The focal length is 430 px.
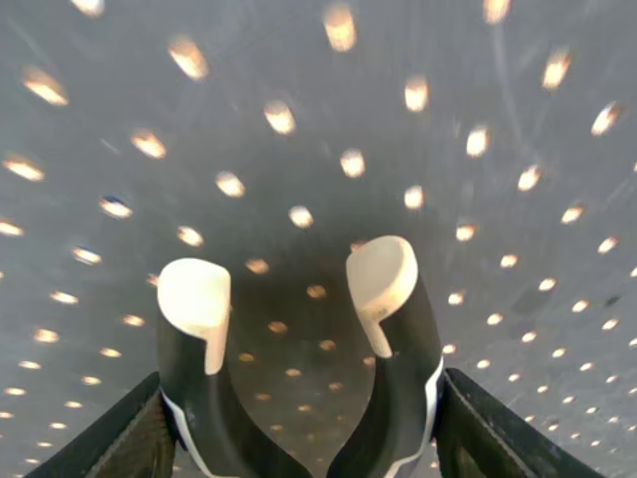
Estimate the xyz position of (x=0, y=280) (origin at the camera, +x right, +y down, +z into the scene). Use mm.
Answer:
(-91, 12, 117)

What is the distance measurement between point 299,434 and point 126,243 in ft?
0.368

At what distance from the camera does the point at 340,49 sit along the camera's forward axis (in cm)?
8.7

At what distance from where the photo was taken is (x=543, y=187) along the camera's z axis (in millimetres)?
109

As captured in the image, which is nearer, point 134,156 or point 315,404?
point 134,156

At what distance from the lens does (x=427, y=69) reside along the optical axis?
8.9 centimetres

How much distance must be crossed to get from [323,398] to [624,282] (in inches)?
4.19

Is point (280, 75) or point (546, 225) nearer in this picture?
point (280, 75)

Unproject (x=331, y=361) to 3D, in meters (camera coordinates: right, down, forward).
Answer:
(0.004, 0.042, 0.149)

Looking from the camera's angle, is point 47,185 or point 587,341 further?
point 587,341

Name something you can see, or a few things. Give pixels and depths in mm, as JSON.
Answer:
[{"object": "board", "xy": [304, 120], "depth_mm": 95}]

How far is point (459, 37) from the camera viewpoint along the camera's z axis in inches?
3.46

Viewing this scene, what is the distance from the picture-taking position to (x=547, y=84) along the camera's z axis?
93 millimetres

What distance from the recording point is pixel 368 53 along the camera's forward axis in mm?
88

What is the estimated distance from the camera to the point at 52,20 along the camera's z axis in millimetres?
79

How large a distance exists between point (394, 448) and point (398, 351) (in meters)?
0.023

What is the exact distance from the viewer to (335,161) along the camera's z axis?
10.1 centimetres
